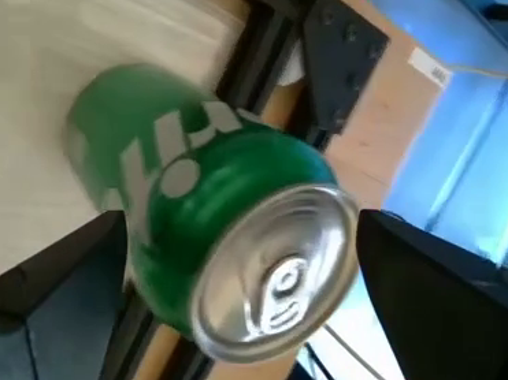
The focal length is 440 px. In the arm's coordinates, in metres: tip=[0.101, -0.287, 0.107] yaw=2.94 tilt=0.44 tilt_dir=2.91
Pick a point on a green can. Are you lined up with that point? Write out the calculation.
Green can: at (206, 237)
Spot straight below the gripper: (245, 233)
Gap right in the picture: about -0.012 m
Gap up in the picture: about 0.004 m
Picture right, in the arm's axes = (cos(yaw), sin(yaw)) = (cos(2.94), sin(2.94)) = (-0.980, 0.200)
Picture up, in the arm's axes = (-sin(yaw), cos(yaw)) = (-0.200, -0.980)
Move = gap right * picture right + gap up * picture up = -0.012 * (-0.980, 0.200) + 0.004 * (-0.200, -0.980) = (0.011, -0.006) m
Goal = tip + move = (0.101, -0.287) + (0.011, -0.006) = (0.112, -0.293) m
Distance to move = sqrt(0.011^2 + (-0.006)^2) = 0.013 m
Lined up (within 0.02 m)? 0.013 < 0.02, so yes
